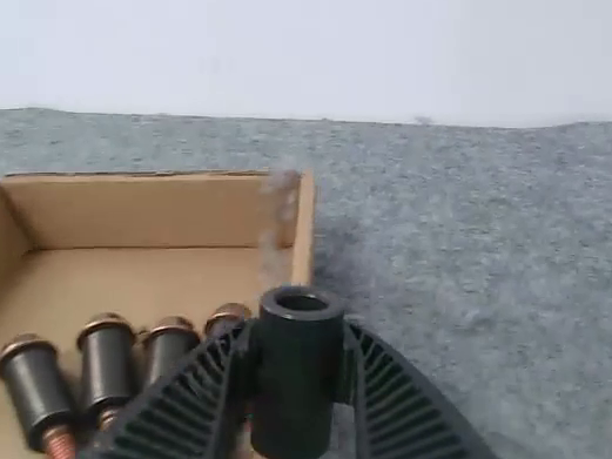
Question: Let me check the distance from the pale wall at (x=321, y=26) to the surface at (x=85, y=201). [cm] Answer in JSON.
Answer: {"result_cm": 21.6}

Question: Tell me which of the surface at (x=75, y=306) and the pale wall at (x=321, y=26) sits nearer to the lens. Answer in JSON.
Answer: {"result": "surface at (x=75, y=306)"}

Question: Which has the larger depth value, the surface at (x=176, y=159) or the surface at (x=85, y=201)? Answer in JSON.
Answer: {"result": "surface at (x=176, y=159)"}

Question: Report the depth value at the surface at (x=156, y=218). [cm] Answer in JSON.
Answer: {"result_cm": 28.8}

Question: Who's farther from the camera here, the surface at (x=49, y=66) or the surface at (x=274, y=260)? Answer in JSON.
Answer: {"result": "surface at (x=49, y=66)"}

Question: Is the surface at (x=237, y=299) out past 16 cm from the camera? Answer in JSON.
Answer: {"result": true}

